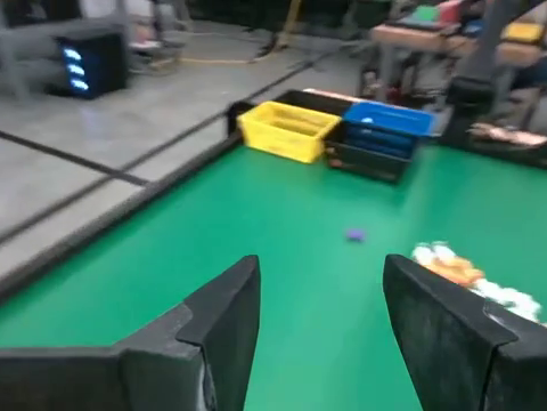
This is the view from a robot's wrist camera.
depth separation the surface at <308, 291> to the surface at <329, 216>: 121 mm
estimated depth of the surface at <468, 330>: 63 mm
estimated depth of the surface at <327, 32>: 4725 mm
